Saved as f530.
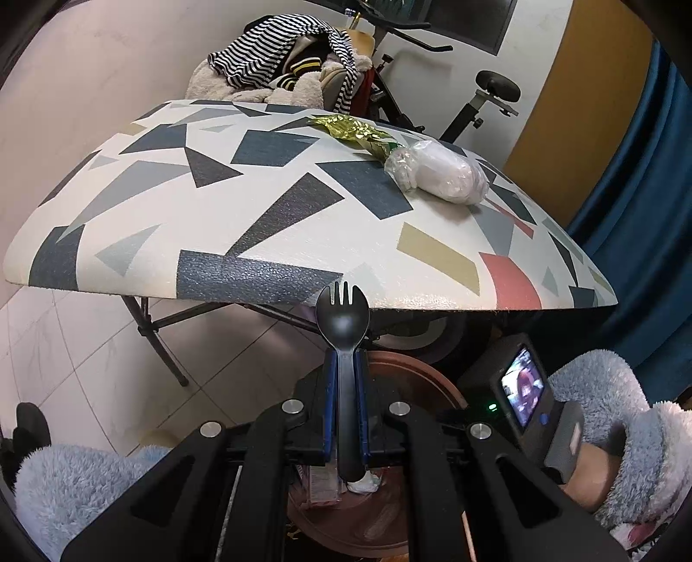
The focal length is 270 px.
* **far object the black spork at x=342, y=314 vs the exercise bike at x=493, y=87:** the exercise bike
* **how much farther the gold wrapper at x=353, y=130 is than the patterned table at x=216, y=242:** 21 cm
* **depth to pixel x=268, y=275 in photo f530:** 17 cm
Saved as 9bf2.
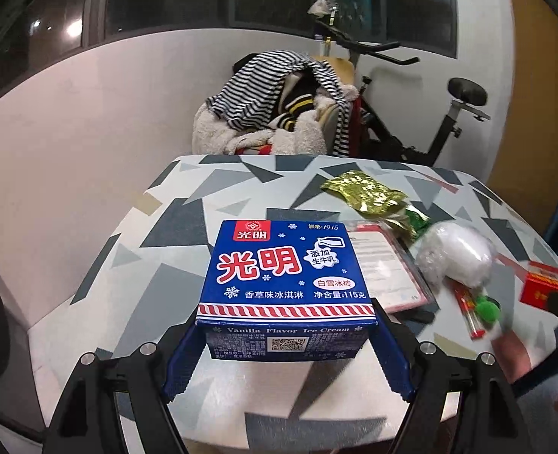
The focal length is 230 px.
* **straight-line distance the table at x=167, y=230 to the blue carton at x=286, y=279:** 29 cm
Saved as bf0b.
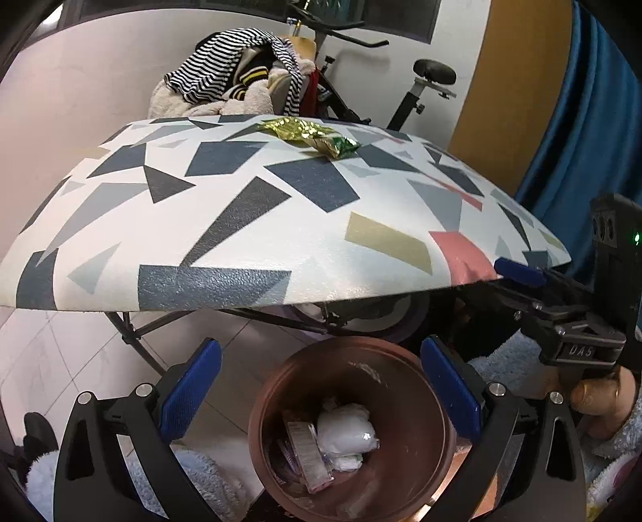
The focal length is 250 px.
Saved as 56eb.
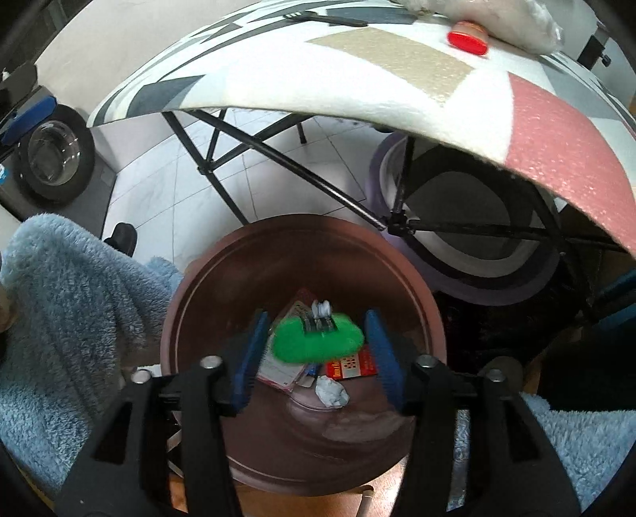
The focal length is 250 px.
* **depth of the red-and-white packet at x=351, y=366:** 37 cm
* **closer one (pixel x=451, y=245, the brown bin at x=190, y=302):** the brown bin at x=190, y=302
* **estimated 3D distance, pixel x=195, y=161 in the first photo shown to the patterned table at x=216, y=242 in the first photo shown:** 16 cm
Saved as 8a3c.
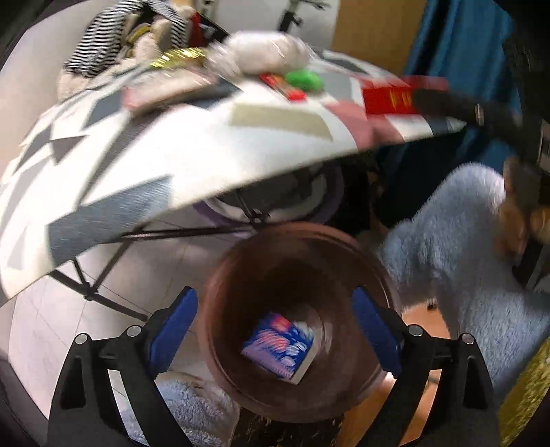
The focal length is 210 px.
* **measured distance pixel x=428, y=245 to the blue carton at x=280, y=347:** 31 cm
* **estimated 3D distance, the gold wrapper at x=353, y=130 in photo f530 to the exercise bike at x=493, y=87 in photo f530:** 81 cm
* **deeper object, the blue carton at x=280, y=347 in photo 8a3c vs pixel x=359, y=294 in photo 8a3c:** the blue carton at x=280, y=347 in photo 8a3c
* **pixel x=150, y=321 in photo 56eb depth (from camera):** 29 cm
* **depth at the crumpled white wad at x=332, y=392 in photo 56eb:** 35 cm
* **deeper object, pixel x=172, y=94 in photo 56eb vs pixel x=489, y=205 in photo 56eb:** pixel x=489, y=205 in photo 56eb
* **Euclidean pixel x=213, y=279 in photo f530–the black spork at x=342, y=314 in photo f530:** 9 cm
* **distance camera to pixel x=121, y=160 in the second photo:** 78 cm
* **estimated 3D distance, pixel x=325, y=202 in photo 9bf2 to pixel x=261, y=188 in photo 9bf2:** 12 cm
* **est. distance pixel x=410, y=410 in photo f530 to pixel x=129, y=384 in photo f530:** 71 cm
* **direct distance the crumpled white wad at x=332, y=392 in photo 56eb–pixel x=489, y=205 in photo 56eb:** 53 cm
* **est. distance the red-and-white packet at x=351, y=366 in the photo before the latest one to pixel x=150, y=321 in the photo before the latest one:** 33 cm
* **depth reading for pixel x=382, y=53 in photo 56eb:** 8 cm
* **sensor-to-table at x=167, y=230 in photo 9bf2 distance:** 33 cm
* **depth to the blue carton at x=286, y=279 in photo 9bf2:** 11 cm
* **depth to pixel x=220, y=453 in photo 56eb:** 4 cm
